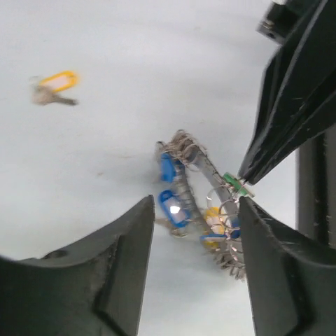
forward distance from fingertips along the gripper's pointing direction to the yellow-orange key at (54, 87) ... 9 inches
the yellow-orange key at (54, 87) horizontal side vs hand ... Left
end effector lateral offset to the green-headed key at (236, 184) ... Right by 1 inch
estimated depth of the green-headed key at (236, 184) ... 8 inches
